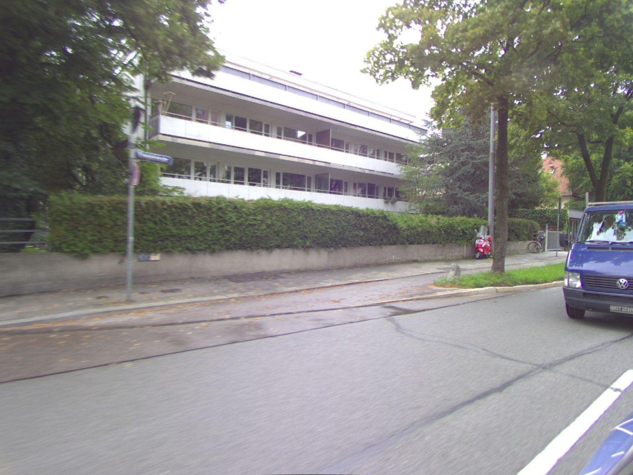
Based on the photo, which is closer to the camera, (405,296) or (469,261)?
(405,296)

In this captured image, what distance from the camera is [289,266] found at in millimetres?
12357

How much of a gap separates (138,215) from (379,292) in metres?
5.97

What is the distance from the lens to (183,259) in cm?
1012

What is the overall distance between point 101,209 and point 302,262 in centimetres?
608

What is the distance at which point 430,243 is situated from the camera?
57.5 ft

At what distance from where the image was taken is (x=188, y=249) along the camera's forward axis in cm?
1016

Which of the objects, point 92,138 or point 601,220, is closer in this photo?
point 601,220

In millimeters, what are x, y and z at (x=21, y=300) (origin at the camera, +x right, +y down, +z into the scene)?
(-5563, 1143, 7353)

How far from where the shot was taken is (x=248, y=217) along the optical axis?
36.3 feet

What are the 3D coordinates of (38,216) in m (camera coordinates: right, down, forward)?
(-5.76, -0.41, 8.08)

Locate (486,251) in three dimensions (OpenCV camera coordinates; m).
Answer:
(8.42, 0.68, 19.59)

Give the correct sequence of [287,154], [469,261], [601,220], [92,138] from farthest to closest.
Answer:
[287,154] → [469,261] → [92,138] → [601,220]

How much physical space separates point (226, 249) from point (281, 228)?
1.85 metres

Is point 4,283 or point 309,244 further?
point 309,244

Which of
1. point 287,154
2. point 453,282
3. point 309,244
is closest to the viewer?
point 453,282

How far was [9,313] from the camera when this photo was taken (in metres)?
6.61

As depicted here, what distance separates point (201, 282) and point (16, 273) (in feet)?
12.1

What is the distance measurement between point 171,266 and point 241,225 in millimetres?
2171

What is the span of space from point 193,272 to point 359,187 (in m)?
20.1

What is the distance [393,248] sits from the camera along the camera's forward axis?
52.0 feet

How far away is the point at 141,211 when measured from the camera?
9.25 m

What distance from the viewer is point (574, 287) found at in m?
6.95
